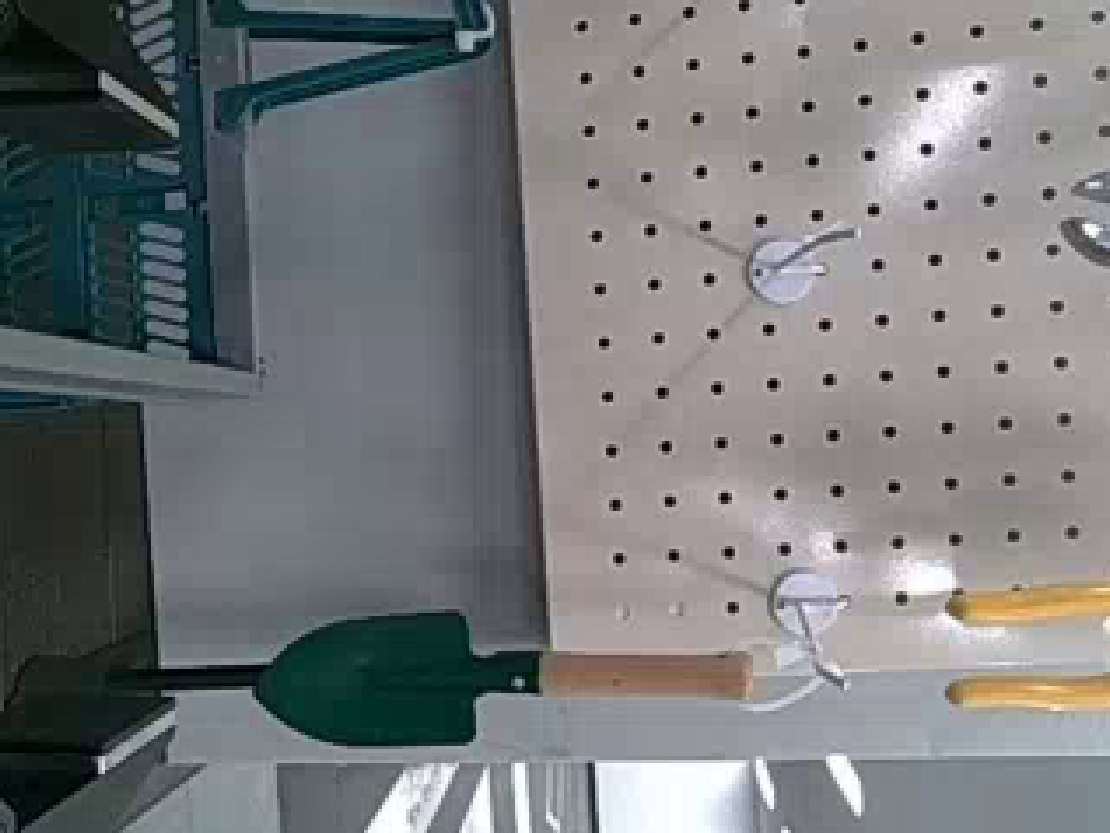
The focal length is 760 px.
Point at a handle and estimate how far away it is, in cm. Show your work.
Location: (716, 677)
Edges: (540, 675), (751, 675)
Size in pixels = 751 − 540 = 211 px
Physical size ≈ 8.7 cm
Distance = focal length × physical size ÷ size in pixels = 760 × 8.7 ÷ 211 = 31.3 cm
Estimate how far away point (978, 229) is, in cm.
38.6
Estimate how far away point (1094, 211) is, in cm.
38.2
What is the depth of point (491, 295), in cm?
45.2
